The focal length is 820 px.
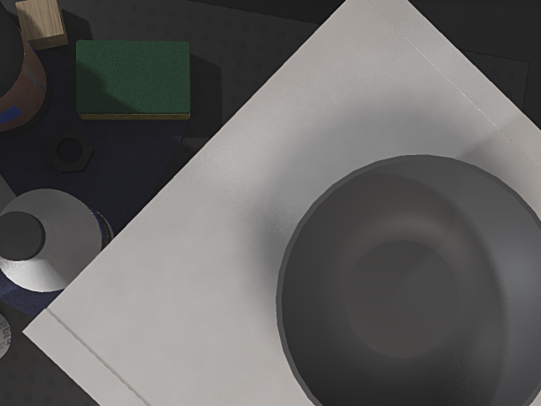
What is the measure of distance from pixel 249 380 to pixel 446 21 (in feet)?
4.17

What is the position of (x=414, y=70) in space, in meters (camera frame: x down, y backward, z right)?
(-0.078, -0.483, 0.085)

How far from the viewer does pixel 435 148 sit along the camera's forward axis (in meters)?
0.48

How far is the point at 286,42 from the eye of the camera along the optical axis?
0.82 metres

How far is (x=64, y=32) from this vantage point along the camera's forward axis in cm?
77.4

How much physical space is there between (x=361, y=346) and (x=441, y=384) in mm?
49

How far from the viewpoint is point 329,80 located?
18.77 inches

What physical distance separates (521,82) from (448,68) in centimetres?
39.8

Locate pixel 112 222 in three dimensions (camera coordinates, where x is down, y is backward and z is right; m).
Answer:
(0.019, -0.787, -0.153)

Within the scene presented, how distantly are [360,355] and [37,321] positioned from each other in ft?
0.60

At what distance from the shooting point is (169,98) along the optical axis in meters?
0.77

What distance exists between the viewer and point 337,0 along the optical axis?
61.82 inches

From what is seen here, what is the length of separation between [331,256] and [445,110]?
0.365ft

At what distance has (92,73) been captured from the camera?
757 millimetres

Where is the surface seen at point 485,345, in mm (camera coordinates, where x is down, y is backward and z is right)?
(81, -465, 122)

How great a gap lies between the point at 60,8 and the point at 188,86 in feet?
0.49

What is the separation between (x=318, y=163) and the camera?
473 millimetres

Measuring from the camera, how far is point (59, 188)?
2.570ft
